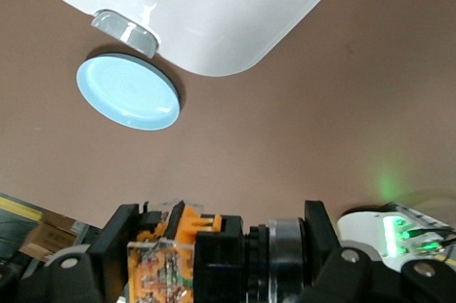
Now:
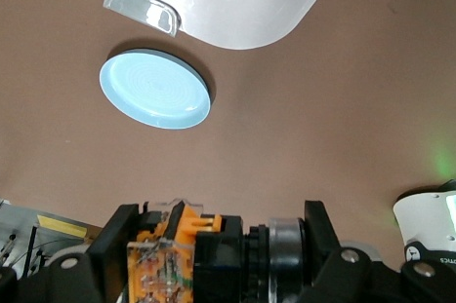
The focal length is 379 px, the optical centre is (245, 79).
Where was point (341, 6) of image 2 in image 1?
[305, 40]
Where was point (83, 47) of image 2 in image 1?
[65, 44]
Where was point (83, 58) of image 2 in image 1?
[63, 55]
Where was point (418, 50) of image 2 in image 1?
[369, 86]
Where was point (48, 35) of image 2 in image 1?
[32, 29]
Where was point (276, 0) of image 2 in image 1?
[242, 41]
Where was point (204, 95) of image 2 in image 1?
[174, 103]
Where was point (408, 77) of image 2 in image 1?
[359, 108]
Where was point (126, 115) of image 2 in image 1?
[98, 111]
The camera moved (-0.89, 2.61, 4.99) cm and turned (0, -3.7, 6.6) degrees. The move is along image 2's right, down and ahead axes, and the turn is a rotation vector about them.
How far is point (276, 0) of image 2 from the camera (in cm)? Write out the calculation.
In image 1: (242, 41)
Lens distortion: small
Corrected for the turn = (242, 41) rotated by (0, 3.7, -6.6) degrees = (262, 40)
Disparity in y = 40 − 0 = 40 px
Pixels from centre = 40 − 79 = -39 px
Depth = (focal length × move down − pixels from centre × move ahead) ÷ disparity = (379 × 2.61 − (-39) × 4.99) ÷ 40 = (989.19 − (-194.61)) ÷ 40 = 1183.8 ÷ 40 = 29.6 cm
